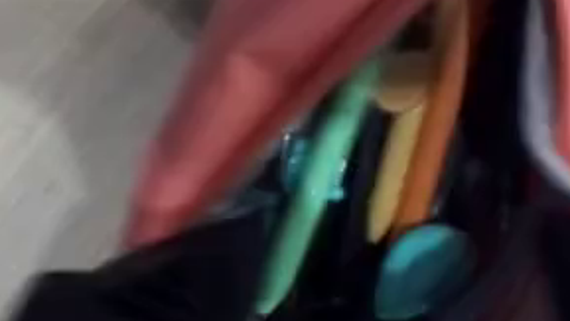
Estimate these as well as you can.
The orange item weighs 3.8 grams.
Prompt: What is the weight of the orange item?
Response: 3.8 grams

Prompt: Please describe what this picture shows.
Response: The blurry picture shows several slender, colourful items, including green, yellow and orange ones, beside a rounded teal object in a dark space edged by pinkish-red material.

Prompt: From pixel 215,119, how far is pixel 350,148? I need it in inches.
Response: 2.1 inches.

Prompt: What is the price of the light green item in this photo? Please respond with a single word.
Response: Unknown

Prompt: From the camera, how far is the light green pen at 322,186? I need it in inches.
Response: 8.8 inches.

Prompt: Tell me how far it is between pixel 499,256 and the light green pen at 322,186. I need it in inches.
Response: 2.3 inches.

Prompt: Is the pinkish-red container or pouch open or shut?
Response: It is open.

